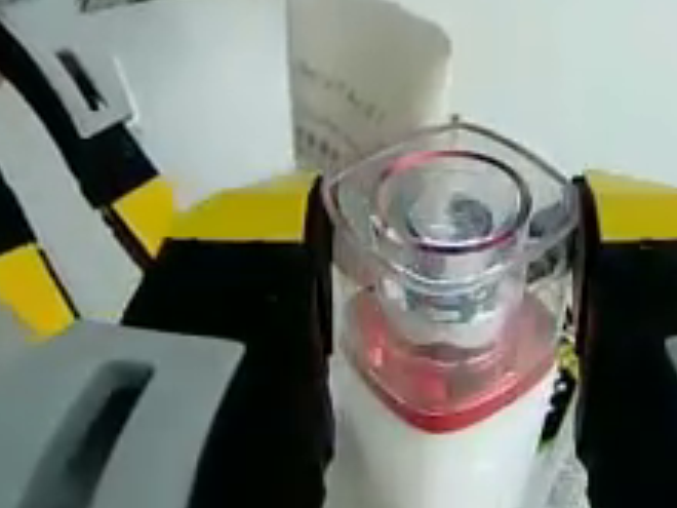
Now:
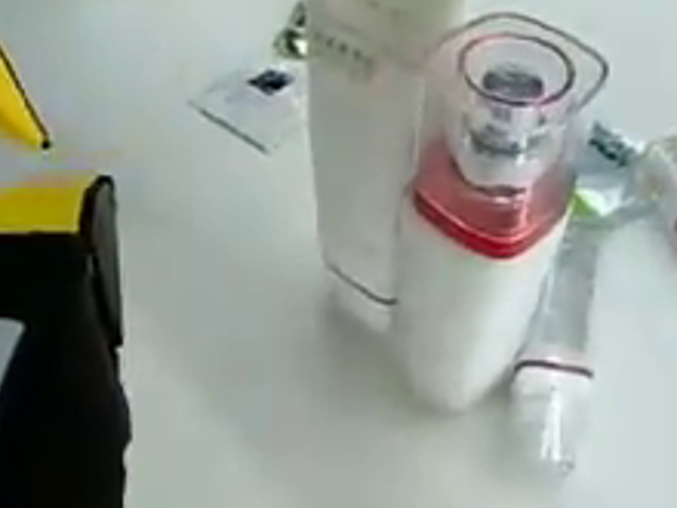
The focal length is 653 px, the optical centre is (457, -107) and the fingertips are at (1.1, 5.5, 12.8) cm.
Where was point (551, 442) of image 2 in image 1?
out of view
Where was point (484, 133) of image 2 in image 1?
[415, 288]
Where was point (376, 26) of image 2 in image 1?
[352, 120]
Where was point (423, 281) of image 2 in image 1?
[380, 444]
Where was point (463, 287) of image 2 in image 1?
[419, 455]
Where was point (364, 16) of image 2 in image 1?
[342, 110]
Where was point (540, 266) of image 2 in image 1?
[525, 424]
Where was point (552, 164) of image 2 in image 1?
[514, 314]
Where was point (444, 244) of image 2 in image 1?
[386, 414]
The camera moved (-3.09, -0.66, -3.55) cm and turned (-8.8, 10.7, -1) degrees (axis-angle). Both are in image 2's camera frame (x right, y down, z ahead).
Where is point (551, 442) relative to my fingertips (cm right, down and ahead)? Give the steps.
Match in image 1: out of view, so can't triangulate
Depth by eye ≈ 18.0 cm
Right of the camera ≈ 3.6 cm
Down from the camera ≈ 20.8 cm
From the fingertips = (right, down, depth) - fingertips = (3.6, 20.8, 18.0) - (1.1, 5.5, 12.8) = (2.5, 15.3, 5.2) cm
Between the fingers? no
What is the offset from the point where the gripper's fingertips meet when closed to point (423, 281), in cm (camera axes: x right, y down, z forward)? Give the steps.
Match in image 1: (380, 444)
Lens distortion: significant, but it mostly cancels in the depth
Without the rotation = (380, 444) rotated by (8.8, -10.7, 1) degrees = (259, 306)
Shift in x = 259 - 423 = -164 px
Pixels from centre = 259 - 457 = -198 px
Depth = (focal length · move right - pixels from centre · move ahead) / shift = (653 · (-3.09) - (-198) · (-3.55)) / (-164) = (-2017.77 - 702.9) / (-164) = -2720.67 / (-164) = 16.6 cm
Right of the camera ≈ -1.0 cm
Down from the camera ≈ 11.3 cm
From the fingertips = (right, down, depth) - fingertips = (-1.0, 11.3, 16.6) - (1.1, 5.5, 12.8) = (-2.1, 5.8, 3.8) cm
Between the fingers? no
